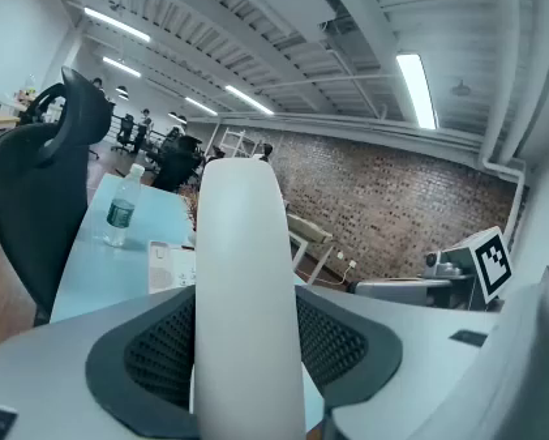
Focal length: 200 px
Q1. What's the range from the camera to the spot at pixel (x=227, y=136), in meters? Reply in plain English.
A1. Measured from the camera, the spot at pixel (x=227, y=136) is 4.82 metres away.

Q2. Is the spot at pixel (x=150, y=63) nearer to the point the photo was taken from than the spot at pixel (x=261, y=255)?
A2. no

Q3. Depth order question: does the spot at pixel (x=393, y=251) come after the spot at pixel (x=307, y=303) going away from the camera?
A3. yes

